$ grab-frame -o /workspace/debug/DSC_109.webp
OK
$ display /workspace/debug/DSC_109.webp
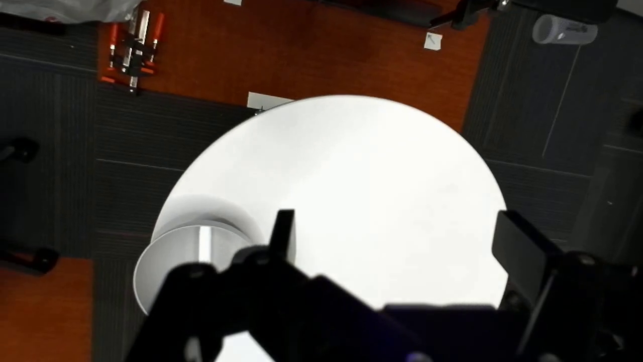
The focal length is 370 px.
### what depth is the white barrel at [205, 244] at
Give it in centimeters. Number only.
55.1

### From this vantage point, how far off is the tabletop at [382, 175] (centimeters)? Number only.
57.1

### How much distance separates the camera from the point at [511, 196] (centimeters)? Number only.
152.2

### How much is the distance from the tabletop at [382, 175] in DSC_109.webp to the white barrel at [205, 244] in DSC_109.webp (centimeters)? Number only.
28.6

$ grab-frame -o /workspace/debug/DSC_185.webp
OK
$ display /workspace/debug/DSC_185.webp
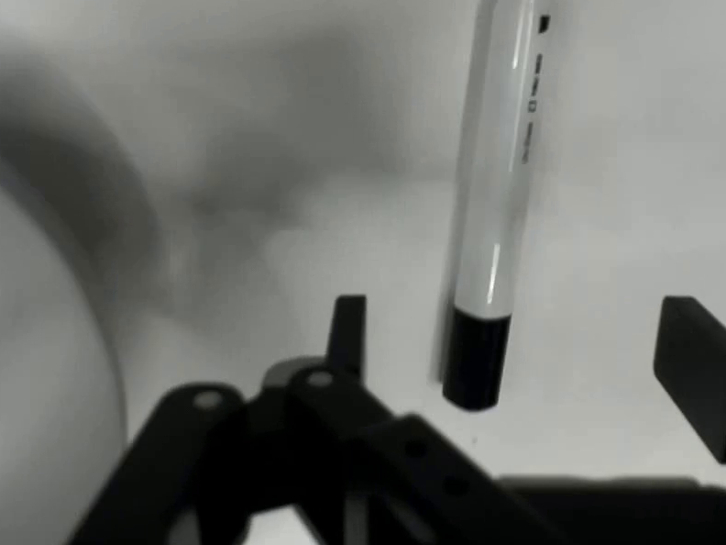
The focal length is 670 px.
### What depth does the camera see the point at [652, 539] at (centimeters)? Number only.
8.5

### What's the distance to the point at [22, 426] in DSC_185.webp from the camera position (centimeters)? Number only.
21.3

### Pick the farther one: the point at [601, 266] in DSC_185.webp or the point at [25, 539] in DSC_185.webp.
point at [601, 266] in DSC_185.webp

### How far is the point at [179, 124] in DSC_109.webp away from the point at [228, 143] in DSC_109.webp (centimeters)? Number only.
75.1

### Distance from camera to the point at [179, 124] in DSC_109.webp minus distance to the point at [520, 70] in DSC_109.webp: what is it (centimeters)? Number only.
-19.3

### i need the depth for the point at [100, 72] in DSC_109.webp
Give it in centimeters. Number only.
109.7

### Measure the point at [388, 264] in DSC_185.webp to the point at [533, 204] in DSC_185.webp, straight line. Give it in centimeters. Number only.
5.4

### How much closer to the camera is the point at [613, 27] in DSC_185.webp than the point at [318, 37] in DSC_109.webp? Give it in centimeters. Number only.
96.3

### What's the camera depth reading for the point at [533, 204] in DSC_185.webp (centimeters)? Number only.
22.8

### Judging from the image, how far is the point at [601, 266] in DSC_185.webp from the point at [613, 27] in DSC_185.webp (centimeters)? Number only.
8.2

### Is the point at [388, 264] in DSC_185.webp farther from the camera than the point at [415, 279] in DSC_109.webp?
No.

